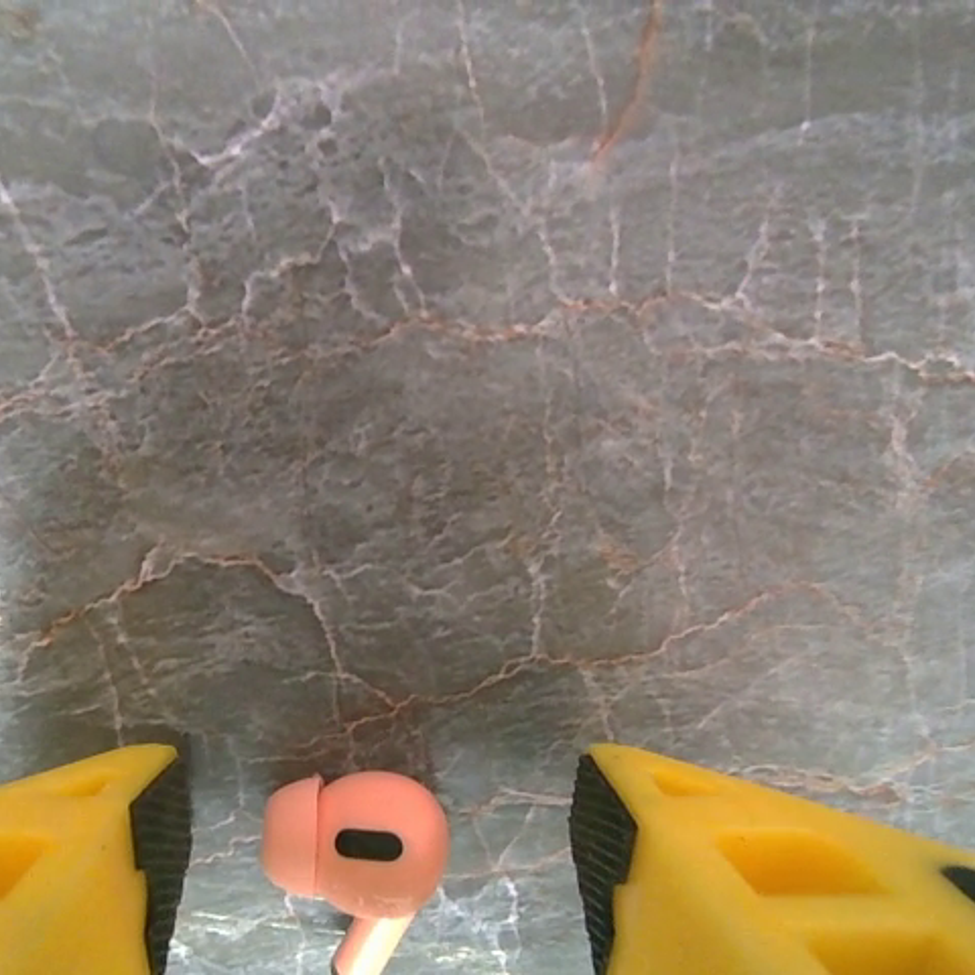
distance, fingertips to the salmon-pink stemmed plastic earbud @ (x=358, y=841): 9mm
